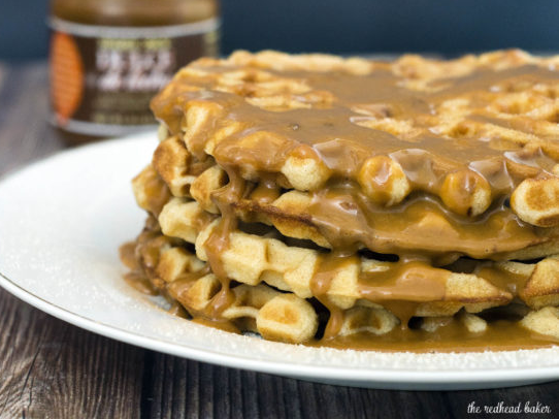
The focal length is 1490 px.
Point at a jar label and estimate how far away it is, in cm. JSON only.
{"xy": [119, 71], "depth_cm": 69.5}
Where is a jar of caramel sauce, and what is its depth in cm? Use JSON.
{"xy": [125, 30], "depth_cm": 68.9}
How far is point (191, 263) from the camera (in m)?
0.53
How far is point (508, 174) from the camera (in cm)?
48.7
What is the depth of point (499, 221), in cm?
48.7
